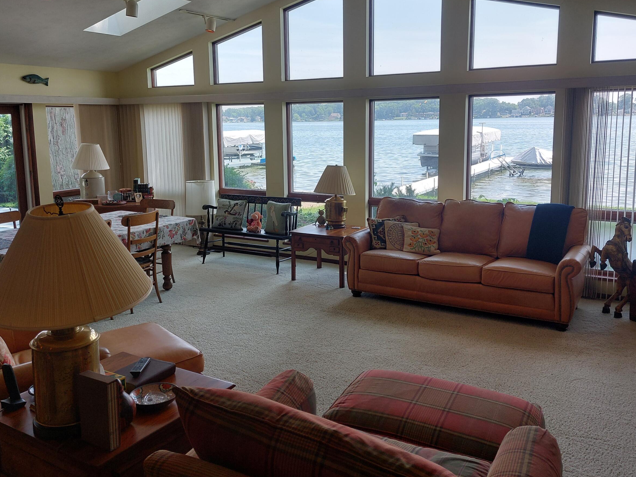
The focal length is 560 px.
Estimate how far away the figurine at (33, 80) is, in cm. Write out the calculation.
Edge pixels: (21, 77), (48, 81)
Actual size ~ 36.3 cm
Apparent size = sqrt((48 - 21)**2 + (81 - 77)**2) = 27 px
Depth = focal length * actual size / apparent size = 560 * 36.3 / 27 = 752.9 cm
